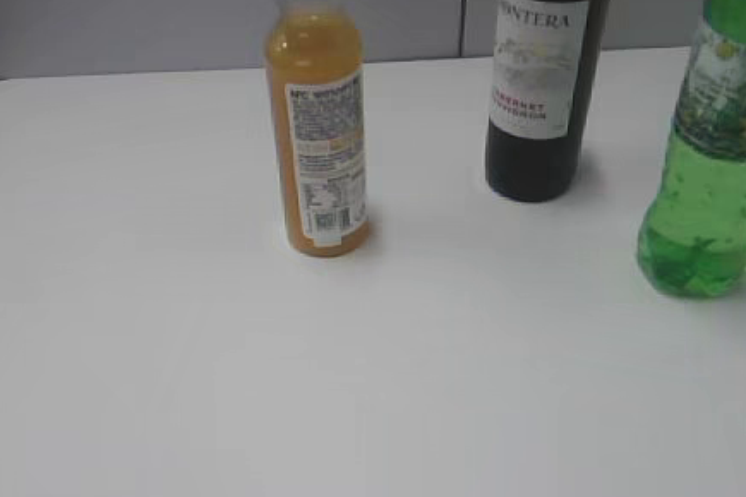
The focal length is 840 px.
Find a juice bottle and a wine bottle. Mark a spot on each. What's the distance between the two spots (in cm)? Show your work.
Juice bottle: pixel (318, 129), depth ≈ 46.6 cm
Wine bottle: pixel (547, 86), depth ≈ 49.7 cm
Offset in the image plane ≈ 13.8 cm
Depth offset = 49.7 - 46.6 = 3.1 cm
Straight-line distance = sqrt(offset in the image plane^2 + depth offset^2) = sqrt(13.8^2 + 3.1^2) = 14.1 cm
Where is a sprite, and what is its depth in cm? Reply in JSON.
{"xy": [733, 146], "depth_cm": 41.3}
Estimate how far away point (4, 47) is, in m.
0.67
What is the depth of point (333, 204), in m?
0.51
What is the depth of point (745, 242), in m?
0.47
